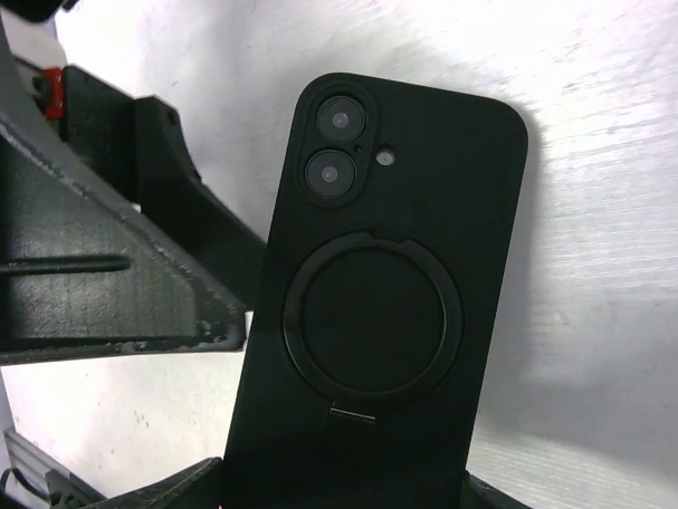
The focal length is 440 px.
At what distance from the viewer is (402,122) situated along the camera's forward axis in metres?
0.121

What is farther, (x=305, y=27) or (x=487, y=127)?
(x=305, y=27)

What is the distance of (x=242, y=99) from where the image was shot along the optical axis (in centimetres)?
20.4

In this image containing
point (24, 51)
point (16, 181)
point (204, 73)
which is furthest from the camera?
point (204, 73)

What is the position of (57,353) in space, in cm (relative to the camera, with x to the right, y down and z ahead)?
(-6.5, 2.3, 10.1)

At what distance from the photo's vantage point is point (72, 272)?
0.102 metres

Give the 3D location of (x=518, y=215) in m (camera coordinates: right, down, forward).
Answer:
(0.060, -0.013, 0.147)

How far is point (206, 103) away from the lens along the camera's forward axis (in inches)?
8.69

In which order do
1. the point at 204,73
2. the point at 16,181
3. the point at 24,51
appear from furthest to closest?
the point at 204,73
the point at 24,51
the point at 16,181

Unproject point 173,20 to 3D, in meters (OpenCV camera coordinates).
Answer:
(-0.080, -0.114, 0.211)

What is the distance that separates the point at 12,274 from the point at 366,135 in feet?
0.310

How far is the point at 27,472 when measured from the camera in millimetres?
468

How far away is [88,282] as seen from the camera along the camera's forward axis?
0.336 feet

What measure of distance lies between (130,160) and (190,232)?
0.118 feet

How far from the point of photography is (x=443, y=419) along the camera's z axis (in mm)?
119

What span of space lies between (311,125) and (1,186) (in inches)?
2.99

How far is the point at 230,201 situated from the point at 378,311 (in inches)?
5.71

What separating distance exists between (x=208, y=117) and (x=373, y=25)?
108mm

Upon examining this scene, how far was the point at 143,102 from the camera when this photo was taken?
0.167 m

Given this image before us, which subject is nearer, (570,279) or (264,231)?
(570,279)

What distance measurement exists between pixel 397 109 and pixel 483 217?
0.125ft

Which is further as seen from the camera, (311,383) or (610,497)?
(610,497)

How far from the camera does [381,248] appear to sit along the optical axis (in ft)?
0.404
